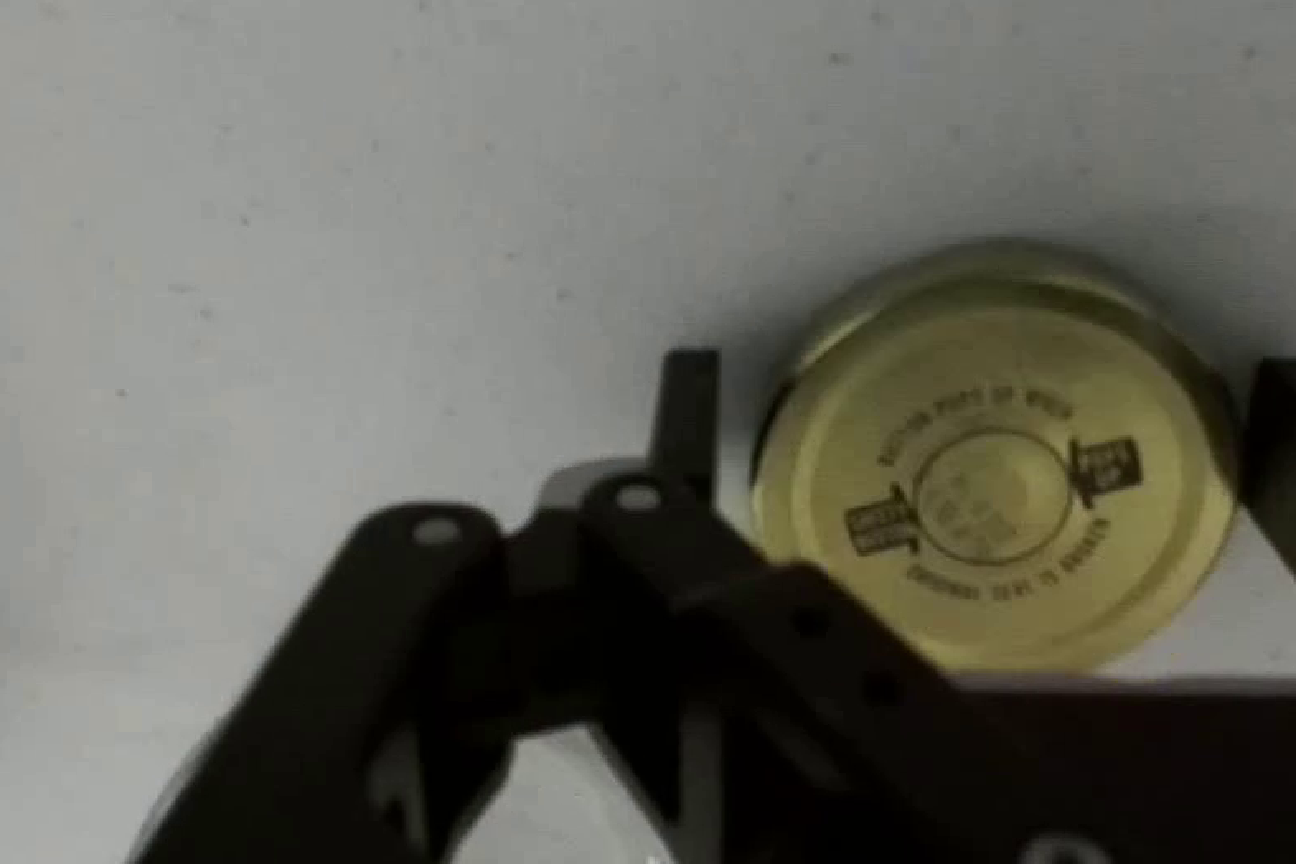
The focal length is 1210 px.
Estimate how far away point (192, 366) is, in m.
0.172
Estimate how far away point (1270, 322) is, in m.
0.169
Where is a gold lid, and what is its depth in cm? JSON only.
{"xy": [998, 449], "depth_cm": 15.7}
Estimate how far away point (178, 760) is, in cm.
20.0
